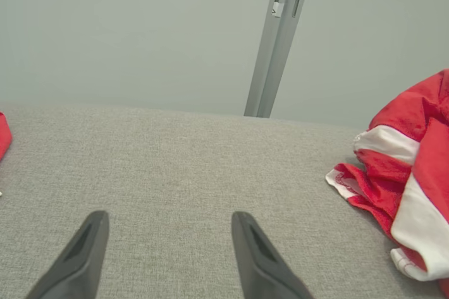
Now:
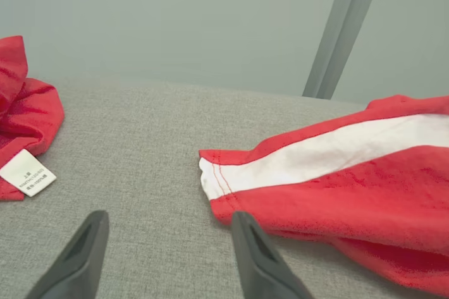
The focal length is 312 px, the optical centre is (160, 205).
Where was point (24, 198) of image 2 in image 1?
out of view
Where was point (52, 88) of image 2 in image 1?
[0, 115]
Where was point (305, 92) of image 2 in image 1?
[244, 111]
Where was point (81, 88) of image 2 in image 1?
[29, 113]
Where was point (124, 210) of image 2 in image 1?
[64, 218]
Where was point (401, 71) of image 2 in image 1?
[325, 89]
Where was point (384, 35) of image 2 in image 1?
[308, 59]
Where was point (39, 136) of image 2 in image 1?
out of view
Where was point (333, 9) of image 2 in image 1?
[261, 38]
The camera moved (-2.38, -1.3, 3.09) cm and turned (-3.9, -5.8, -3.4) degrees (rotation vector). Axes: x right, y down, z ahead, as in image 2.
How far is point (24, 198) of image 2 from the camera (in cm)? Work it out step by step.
Match in image 1: out of view, so can't triangulate
Estimated depth ≈ 20.7 cm
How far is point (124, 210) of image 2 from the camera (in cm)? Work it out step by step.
Match in image 1: (64, 218)
Lens distortion: small
With the camera's turn undone = (64, 218) rotated by (3.9, 5.8, 3.4) degrees = (98, 192)
Shift in x = 98 - 124 = -26 px
Pixels from centre = 98 - 160 = -62 px
Depth = (focal length · move right - pixels from centre · move ahead) / shift = (312 · (-2.38) - (-62) · 3.09) / (-26) = (-742.56 - (-191.58)) / (-26) = -550.98 / (-26) = 21.2 cm
